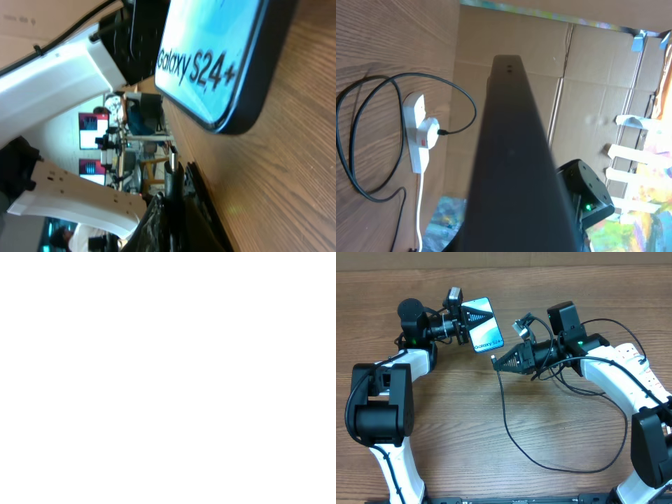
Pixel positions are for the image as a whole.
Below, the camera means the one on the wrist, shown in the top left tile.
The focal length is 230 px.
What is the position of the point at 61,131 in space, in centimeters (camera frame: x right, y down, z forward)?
(-170.9, 8.3, 374.0)

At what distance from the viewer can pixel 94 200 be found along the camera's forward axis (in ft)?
1.155

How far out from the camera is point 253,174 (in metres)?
0.347

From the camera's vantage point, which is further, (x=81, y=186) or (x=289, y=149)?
(x=81, y=186)

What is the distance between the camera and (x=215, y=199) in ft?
1.521

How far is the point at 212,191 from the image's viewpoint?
47.8cm

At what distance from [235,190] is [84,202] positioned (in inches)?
9.74

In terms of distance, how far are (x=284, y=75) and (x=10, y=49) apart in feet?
2.784

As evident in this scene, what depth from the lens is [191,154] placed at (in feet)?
1.974

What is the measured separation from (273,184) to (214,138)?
0.611 feet

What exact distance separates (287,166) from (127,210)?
259mm

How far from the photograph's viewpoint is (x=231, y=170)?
409 millimetres

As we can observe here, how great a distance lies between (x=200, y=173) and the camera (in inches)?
21.10

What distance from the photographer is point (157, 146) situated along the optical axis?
11.857 ft

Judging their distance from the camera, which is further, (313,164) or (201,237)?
(313,164)

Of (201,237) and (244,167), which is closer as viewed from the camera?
(201,237)

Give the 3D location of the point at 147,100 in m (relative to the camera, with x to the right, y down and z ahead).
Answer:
(-0.317, -0.403, 3.602)

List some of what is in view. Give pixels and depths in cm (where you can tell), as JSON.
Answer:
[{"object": "slim smartphone", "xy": [209, 48]}, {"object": "brown wooden table", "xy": [322, 161], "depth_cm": 23.4}]
